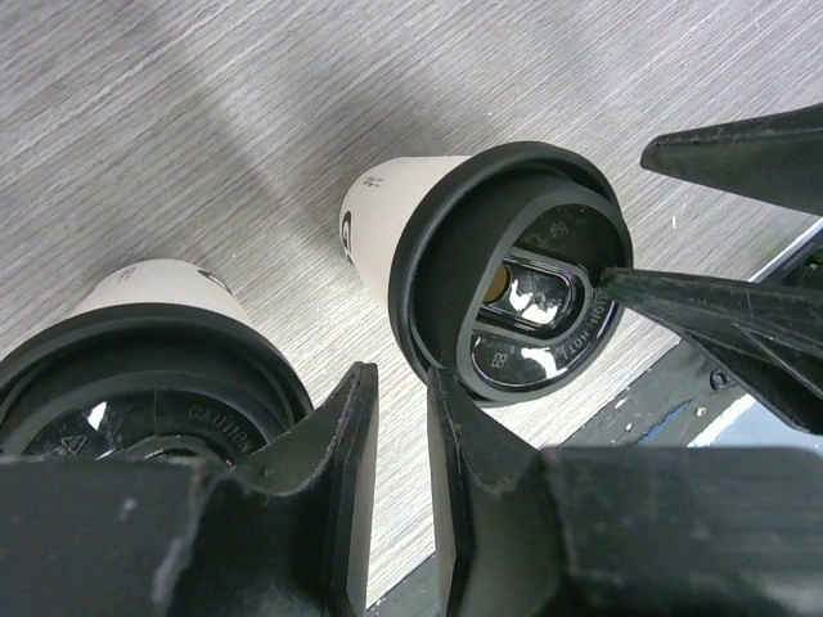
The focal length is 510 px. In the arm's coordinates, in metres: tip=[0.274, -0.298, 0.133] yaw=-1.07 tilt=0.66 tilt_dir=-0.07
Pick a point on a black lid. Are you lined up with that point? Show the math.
Black lid: at (524, 221)
Where the gripper would land if it went straight down: (311, 276)
Offset right in the image ≈ 0.029 m
Offset up in the image ≈ 0.045 m
Image right, in the arm's axes = (cos(yaw), sin(yaw)) = (cos(-1.07), sin(-1.07)) = (0.480, -0.877)
Image up, in the arm's axes = (-sin(yaw), cos(yaw)) = (0.877, 0.480)
Move = offset right * image right + offset up * image up = 0.029 * (0.480, -0.877) + 0.045 * (0.877, 0.480) = (0.053, -0.004) m
Target = tip + move = (0.274, -0.298) + (0.053, -0.004) = (0.327, -0.302) m
Distance to move = sqrt(0.053^2 + (-0.004)^2) = 0.053 m
Lined up (within 0.02 m)? 0.053 >= 0.02, so no
